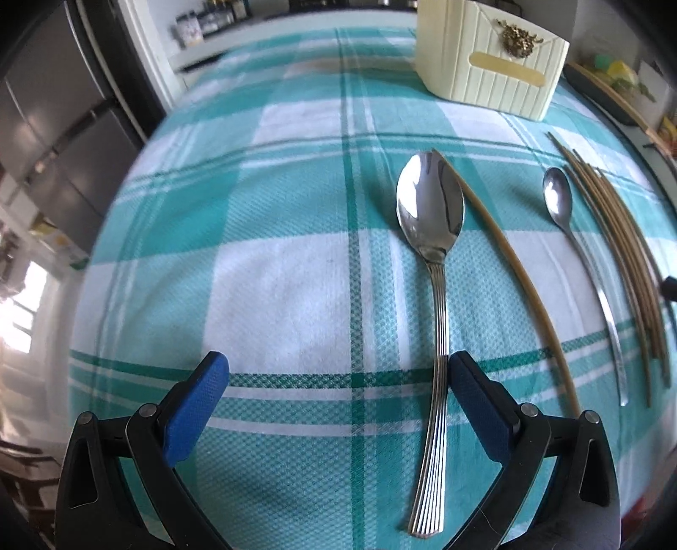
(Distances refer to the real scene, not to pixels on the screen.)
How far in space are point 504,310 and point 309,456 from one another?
0.118 m

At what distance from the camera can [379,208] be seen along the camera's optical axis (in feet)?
0.487

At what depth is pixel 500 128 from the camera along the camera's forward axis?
187mm

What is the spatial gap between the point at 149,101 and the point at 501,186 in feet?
2.519

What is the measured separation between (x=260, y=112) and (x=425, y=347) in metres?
0.255

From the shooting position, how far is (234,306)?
0.128 meters

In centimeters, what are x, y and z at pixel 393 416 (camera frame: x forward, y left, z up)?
(10.0, -2.5, -5.9)

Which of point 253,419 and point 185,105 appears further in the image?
point 185,105

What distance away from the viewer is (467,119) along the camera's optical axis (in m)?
0.192

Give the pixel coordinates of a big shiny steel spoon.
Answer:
(432, 237)

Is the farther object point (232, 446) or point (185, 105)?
point (185, 105)

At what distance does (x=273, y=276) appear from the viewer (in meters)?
0.134

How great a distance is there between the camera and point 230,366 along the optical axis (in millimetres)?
115

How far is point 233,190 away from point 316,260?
0.087 m

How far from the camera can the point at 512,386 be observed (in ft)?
0.323

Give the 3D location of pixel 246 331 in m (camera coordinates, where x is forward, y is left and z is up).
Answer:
(0.122, 0.044, -0.025)

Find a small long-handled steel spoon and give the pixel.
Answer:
[563,212]

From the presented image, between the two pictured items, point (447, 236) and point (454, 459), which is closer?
point (454, 459)

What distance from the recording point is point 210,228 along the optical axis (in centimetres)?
15.3
